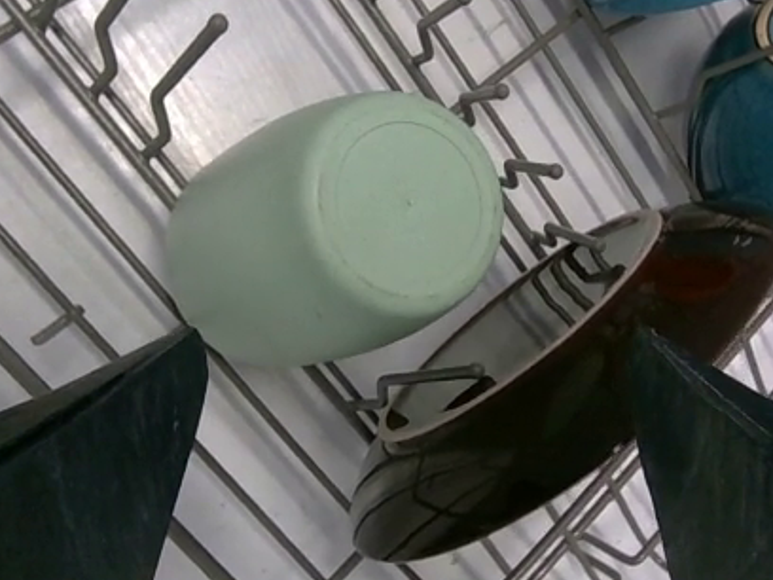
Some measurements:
side shift to align with the dish rack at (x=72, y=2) - Left by 5.1 inches.
fingertip-to-pale green cup distance - 1.3 inches.
the dish rack forward offset from the jaw tips along the tool axis - 6.4 inches.
